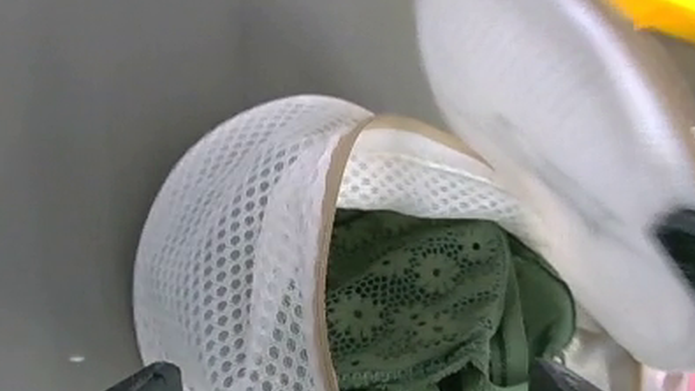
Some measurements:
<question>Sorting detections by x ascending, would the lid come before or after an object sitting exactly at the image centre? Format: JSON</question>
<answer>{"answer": "after"}</answer>
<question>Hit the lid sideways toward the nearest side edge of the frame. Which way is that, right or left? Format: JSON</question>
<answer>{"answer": "right"}</answer>
